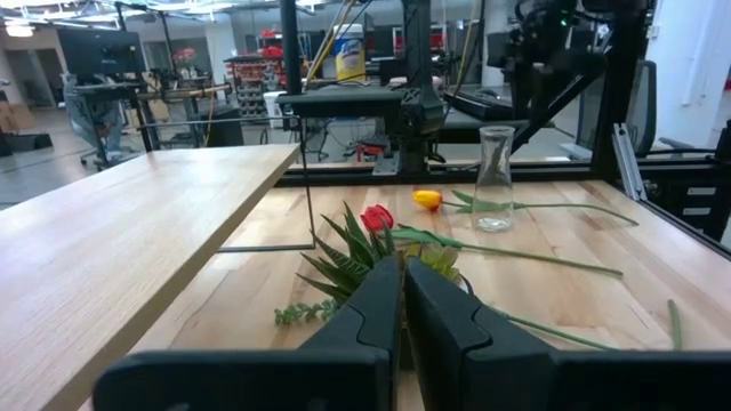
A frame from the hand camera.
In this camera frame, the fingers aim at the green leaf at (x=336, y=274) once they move down.
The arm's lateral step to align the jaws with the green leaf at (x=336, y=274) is 1.5 in to the left.
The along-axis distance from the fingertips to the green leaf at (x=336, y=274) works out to 6.7 in.
